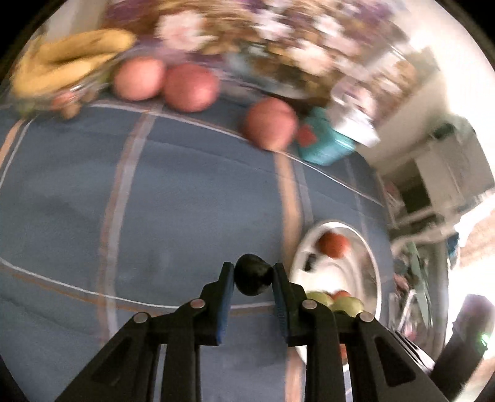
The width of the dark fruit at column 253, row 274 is 0.026 m.
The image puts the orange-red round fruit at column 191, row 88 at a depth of 0.186 m.
